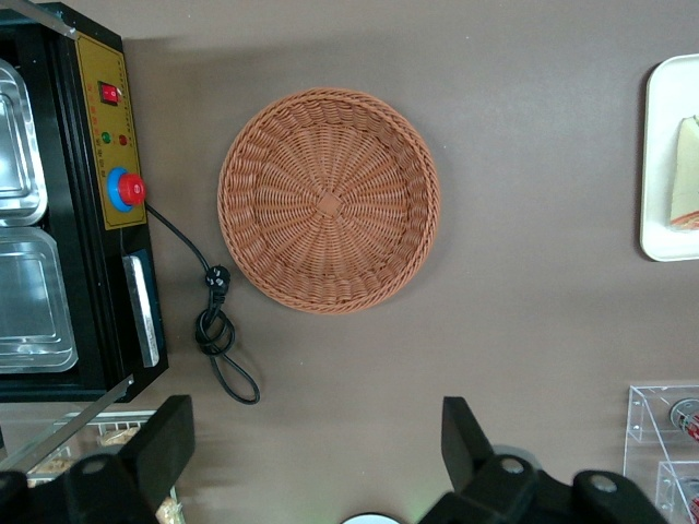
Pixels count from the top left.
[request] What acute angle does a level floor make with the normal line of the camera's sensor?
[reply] 78 degrees
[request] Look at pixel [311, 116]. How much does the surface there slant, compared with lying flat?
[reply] 54 degrees
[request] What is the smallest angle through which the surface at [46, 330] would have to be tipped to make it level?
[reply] 2 degrees
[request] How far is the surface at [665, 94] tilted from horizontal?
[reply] 1 degree
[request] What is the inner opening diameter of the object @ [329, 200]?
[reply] 273 mm
